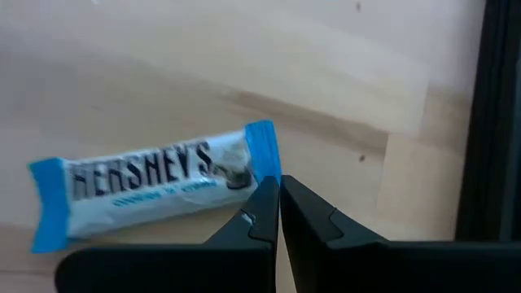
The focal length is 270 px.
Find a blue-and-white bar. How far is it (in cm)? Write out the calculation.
Pixel: (155, 191)
Endpoints: (41, 206), (280, 164)
Size in the image = √((280 − 41)² + (206 − 164)²) = 243 px
Physical size ≈ 9.2 cm
Distance = focal length × physical size / size in the image = 270 × 9.2 / 243 = 10.2 cm
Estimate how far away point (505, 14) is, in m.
0.143
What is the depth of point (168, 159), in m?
0.103
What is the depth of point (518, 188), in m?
0.126
